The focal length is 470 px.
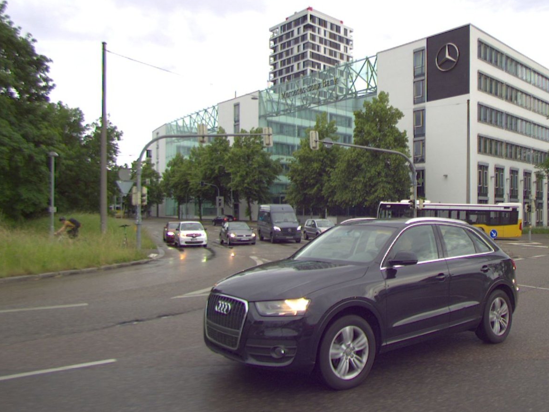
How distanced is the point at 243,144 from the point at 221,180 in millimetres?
7395

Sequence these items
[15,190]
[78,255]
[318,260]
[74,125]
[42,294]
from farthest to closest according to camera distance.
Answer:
1. [74,125]
2. [15,190]
3. [78,255]
4. [42,294]
5. [318,260]

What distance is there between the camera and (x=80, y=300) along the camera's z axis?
9.88 metres

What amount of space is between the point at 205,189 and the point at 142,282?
6339 cm

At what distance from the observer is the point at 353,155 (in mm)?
46502

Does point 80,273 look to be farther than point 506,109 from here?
No

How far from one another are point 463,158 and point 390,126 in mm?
8947

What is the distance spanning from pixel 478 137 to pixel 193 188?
147 feet

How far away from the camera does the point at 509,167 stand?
178ft

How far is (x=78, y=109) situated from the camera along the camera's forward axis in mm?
46877

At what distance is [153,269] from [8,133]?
44.6 feet

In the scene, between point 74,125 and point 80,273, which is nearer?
point 80,273

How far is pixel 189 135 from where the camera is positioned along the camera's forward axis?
2458cm

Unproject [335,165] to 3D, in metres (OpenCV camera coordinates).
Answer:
(7.32, -4.60, 55.49)

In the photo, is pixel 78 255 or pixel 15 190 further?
pixel 15 190

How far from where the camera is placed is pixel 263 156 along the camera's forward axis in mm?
69800

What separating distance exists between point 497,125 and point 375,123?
1507 centimetres

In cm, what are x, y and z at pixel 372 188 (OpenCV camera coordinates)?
(986, -173, 4574)

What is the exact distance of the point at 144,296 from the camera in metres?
10.2

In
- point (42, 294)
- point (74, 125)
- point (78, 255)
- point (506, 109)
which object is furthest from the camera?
point (506, 109)

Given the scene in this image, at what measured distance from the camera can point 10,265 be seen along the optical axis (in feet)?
46.4

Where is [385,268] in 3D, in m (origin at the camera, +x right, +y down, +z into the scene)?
(1.12, 0.61, 4.62)

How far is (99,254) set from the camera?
17.2 meters
